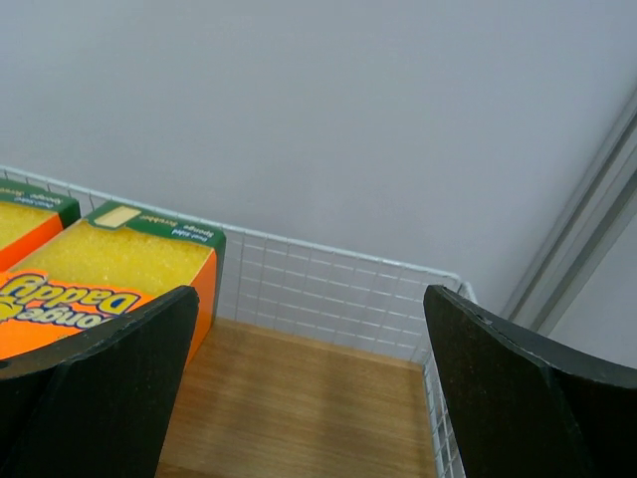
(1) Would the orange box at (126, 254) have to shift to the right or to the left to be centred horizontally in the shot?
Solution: right
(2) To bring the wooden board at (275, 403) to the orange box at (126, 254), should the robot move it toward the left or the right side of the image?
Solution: left
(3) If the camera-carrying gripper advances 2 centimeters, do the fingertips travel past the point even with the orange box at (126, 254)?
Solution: nope
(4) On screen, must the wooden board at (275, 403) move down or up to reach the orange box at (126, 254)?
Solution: up
